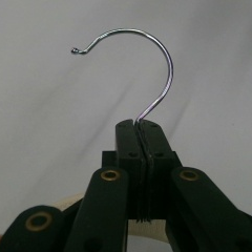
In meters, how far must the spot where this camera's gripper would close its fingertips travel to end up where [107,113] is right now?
0.057

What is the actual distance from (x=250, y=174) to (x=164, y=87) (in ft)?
0.271

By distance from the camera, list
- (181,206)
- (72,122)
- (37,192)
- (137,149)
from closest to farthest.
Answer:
1. (181,206)
2. (137,149)
3. (37,192)
4. (72,122)

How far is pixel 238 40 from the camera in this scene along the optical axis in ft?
0.651

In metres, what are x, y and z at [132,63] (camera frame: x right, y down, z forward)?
(0.005, -0.051, 0.187)

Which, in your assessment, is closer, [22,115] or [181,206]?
[181,206]

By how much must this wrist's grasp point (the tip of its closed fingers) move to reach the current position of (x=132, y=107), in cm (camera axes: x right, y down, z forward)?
(0.2, -2.1, 5.4)

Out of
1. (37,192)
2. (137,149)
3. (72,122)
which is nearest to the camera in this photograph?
(137,149)

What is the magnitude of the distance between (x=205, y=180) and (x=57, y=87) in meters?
0.139

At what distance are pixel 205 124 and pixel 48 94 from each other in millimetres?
118

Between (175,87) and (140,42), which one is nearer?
(175,87)

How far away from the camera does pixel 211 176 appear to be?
0.479ft

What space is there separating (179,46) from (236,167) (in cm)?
10.7

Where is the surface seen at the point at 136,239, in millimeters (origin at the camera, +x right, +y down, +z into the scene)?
(5, 55, 109)

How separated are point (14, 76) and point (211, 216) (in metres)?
0.179

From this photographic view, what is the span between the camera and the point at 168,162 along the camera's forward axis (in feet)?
0.257

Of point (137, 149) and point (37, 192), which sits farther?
point (37, 192)

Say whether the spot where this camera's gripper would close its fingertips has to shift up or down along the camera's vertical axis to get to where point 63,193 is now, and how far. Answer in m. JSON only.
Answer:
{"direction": "down", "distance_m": 0.035}

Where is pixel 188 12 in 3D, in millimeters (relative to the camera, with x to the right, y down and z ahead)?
(58, -106, 215)

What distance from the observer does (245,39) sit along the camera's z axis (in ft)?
0.652

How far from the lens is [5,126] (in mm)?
160

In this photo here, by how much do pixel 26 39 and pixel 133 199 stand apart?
18.3 centimetres

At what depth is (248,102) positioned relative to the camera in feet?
0.560

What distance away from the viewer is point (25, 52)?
0.192 metres

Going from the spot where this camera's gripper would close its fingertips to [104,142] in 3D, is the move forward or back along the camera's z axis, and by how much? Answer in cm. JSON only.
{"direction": "forward", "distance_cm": 4.2}

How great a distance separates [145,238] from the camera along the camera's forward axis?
11.0cm

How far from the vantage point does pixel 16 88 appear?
0.175 metres
